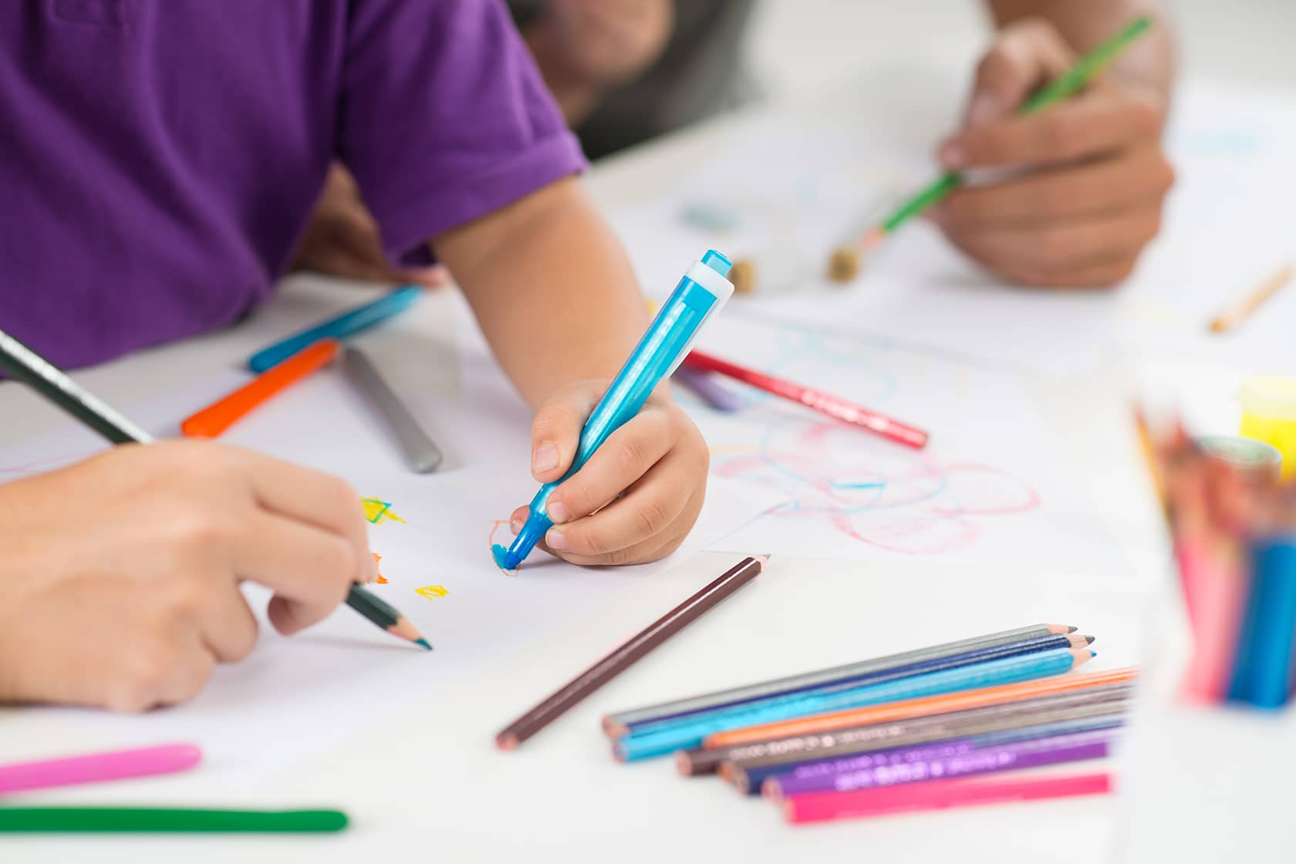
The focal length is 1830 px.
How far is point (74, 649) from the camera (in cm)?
54.1
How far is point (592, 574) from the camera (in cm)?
64.2
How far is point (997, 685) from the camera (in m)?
0.566
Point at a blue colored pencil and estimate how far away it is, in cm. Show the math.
Position in the image: (846, 698)
Opposite edges: (613, 749), (1091, 652)
Size in pixels = √((1091 - 613)² + (749 - 652)²) = 488 px
Real size ≈ 14.9 cm
Depth = focal length × real size / size in pixels = 1830 × 14.9 / 488 = 55.9 cm
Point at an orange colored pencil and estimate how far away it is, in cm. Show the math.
Position in the image: (916, 706)
Opposite edges: (703, 745), (1134, 671)
Size in pixels = √((1134 - 703)² + (745 - 671)²) = 437 px
Real size ≈ 13.2 cm
Depth = focal length × real size / size in pixels = 1830 × 13.2 / 437 = 55.3 cm
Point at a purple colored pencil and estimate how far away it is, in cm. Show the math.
Position in the image: (943, 763)
Opposite edges: (764, 789), (1113, 737)
Size in pixels = √((1113 - 764)² + (789 - 737)²) = 353 px
Real size ≈ 10.3 cm
Depth = focal length × real size / size in pixels = 1830 × 10.3 / 353 = 53.4 cm
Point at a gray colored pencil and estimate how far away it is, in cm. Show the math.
Position in the image: (817, 679)
Opposite edges: (603, 726), (1073, 629)
Size in pixels = √((1073 - 603)² + (726 - 629)²) = 480 px
Real size ≈ 14.8 cm
Depth = focal length × real size / size in pixels = 1830 × 14.8 / 480 = 56.4 cm
